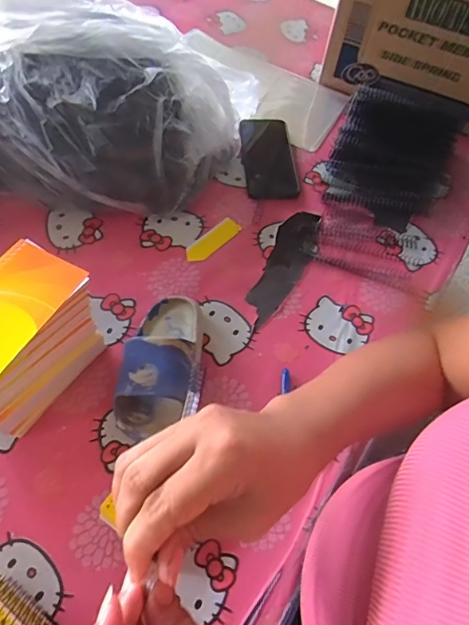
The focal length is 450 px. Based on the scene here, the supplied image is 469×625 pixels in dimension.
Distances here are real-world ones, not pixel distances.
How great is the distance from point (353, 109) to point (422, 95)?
0.155m

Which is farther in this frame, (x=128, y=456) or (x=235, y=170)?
(x=235, y=170)

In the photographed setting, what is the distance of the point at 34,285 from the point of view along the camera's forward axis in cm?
40.2

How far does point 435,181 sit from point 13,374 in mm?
645

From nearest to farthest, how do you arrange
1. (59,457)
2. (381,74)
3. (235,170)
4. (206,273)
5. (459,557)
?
(459,557) < (59,457) < (206,273) < (235,170) < (381,74)

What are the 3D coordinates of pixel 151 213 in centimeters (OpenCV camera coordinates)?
(-11.2, -13.5, 60.9)

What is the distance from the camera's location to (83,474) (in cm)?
44.7

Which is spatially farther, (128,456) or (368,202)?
(368,202)

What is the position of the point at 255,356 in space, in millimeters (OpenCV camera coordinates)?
(25, 52, 527)

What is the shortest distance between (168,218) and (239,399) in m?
0.280

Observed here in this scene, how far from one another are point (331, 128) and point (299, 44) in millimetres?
308

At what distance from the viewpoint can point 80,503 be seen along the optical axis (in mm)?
434

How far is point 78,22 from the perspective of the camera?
513 millimetres

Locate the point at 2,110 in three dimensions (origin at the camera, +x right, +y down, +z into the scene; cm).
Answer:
(-27.2, -23.7, 52.5)

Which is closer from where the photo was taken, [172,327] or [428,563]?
[428,563]

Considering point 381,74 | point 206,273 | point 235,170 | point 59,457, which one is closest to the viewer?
point 59,457

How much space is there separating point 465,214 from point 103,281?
0.529 metres

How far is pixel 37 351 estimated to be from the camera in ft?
1.297

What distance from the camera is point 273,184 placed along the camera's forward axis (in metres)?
0.903

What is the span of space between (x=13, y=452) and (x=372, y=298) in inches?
17.69

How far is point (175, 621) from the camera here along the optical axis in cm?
22.2

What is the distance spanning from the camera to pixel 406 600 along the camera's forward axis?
0.709ft

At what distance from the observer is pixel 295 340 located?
540 mm
